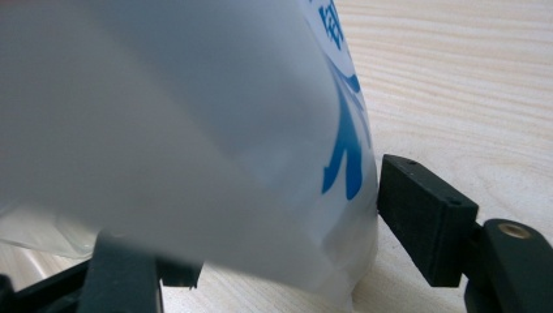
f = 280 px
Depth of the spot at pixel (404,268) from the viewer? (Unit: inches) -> It's roughly 5.2 in from the lens.
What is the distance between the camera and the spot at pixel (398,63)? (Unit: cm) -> Roughly 19.5 cm.
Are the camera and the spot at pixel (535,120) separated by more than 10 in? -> no
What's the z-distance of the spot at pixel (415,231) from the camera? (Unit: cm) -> 7.4 cm from the camera.
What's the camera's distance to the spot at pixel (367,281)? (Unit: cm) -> That's 13.4 cm.
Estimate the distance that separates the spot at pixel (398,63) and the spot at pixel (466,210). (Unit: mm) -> About 157 mm apart.
